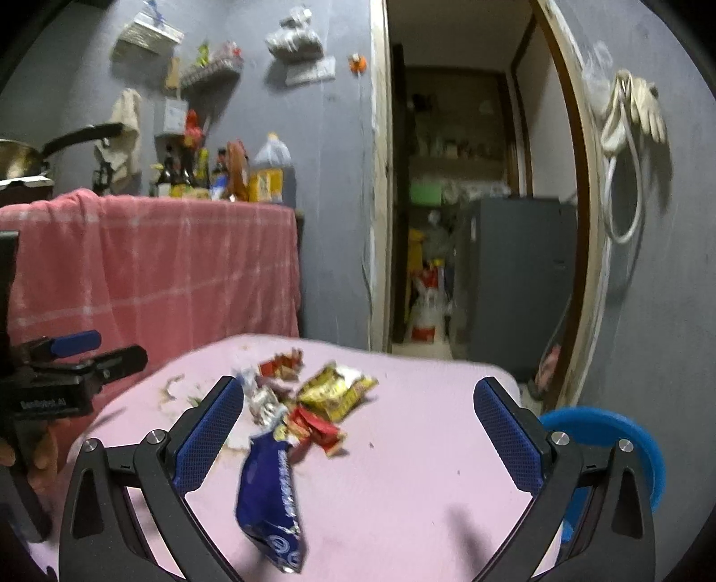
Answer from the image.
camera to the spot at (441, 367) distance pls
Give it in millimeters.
Around 358mm.

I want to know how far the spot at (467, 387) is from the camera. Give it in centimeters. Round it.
Looks like 29cm.

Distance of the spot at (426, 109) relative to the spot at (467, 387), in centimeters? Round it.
I get 214cm.

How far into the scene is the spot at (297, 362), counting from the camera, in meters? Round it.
0.35m.

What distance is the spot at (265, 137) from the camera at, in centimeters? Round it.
It's about 76cm away.

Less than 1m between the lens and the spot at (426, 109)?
No.

